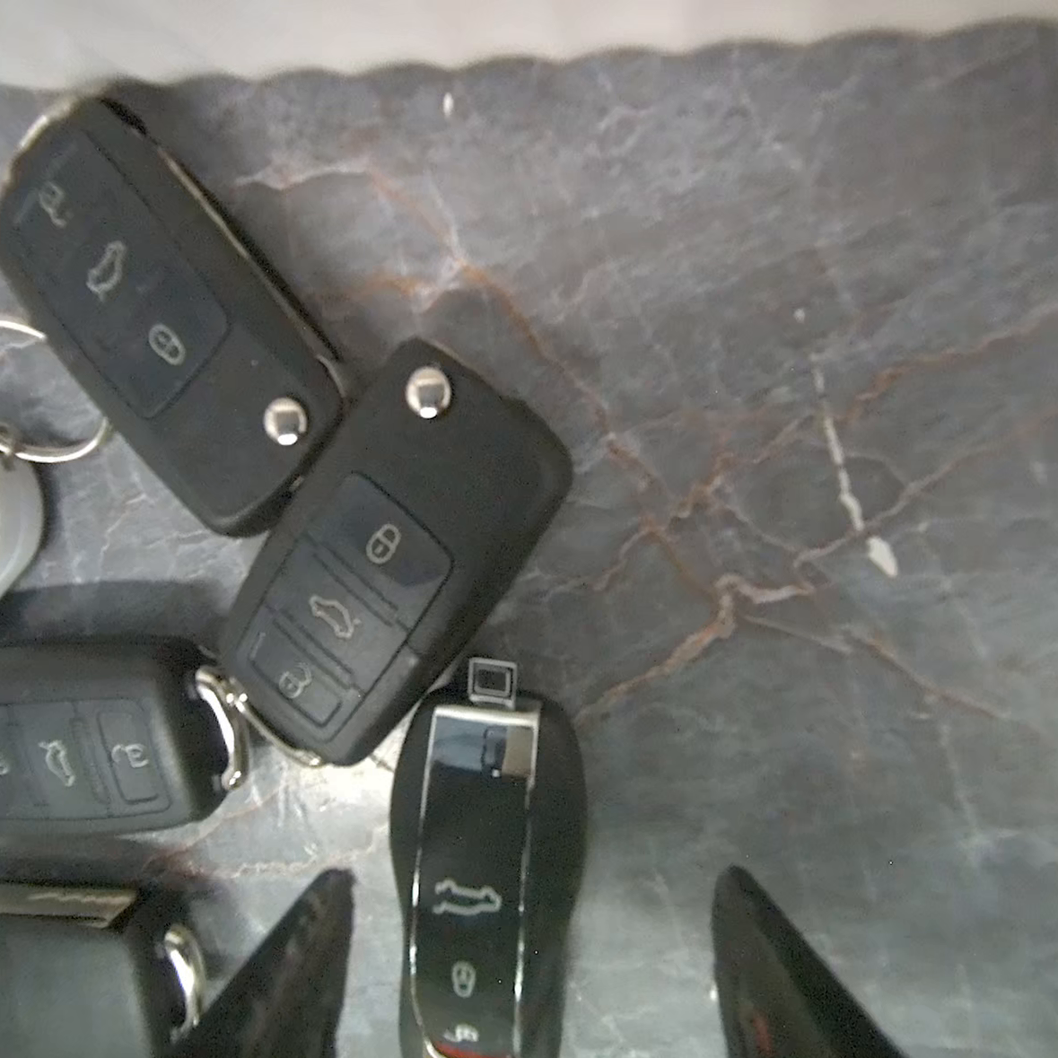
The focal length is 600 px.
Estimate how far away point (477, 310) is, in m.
0.097
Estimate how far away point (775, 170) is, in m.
0.087
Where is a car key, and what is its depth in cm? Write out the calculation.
Pixel: (393, 555)
Edge pixels: (268, 727), (502, 397)
Apparent span = sqrt((502 - 268)^2 + (727 - 397)^2) = 405 px
Actual span: about 6.3 cm
Distance from the camera = focal length * actual span / apparent span = 600 * 6.3 / 405 = 9.3 cm
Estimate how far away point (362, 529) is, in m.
0.088
